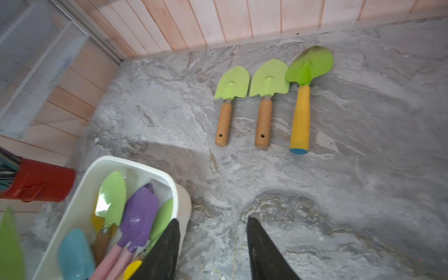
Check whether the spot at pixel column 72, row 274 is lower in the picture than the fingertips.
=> Yes.
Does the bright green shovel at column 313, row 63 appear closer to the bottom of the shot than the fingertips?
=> No.
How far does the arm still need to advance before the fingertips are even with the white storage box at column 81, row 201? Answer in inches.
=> 6.3 in.
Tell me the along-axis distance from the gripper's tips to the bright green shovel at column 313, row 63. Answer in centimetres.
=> 22.3 cm.
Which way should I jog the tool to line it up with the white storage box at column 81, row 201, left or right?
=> Left.
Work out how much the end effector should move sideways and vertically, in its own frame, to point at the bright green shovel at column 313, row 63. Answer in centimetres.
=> Right by 16.2 cm / up by 7.6 cm.
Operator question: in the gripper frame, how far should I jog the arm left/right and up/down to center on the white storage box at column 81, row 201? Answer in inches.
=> Left by 10.5 in / down by 6.2 in.
